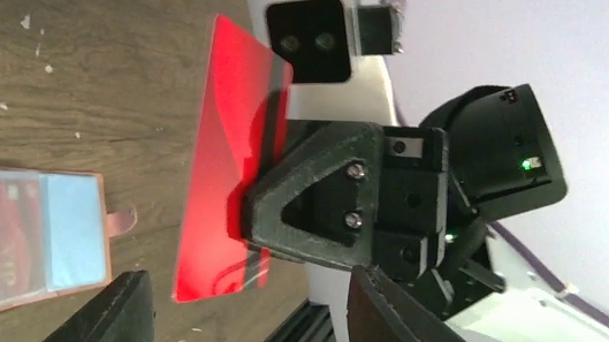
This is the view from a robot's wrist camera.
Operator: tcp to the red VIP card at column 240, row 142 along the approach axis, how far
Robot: 2.5in.
